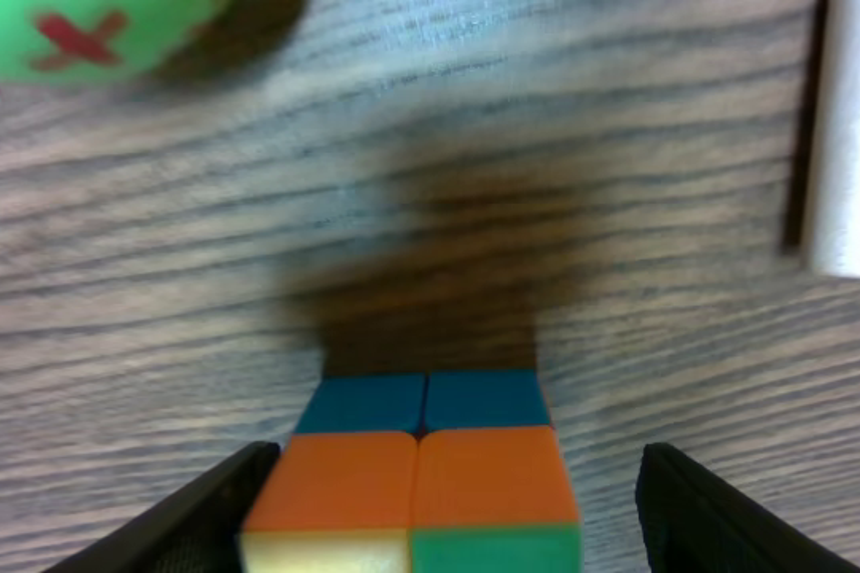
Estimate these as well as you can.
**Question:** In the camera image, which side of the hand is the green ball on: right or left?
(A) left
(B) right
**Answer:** A

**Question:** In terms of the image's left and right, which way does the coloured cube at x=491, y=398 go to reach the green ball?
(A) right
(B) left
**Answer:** B

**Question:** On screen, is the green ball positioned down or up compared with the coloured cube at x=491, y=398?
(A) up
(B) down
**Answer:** A

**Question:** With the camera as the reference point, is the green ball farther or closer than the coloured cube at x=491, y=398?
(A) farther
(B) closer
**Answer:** B

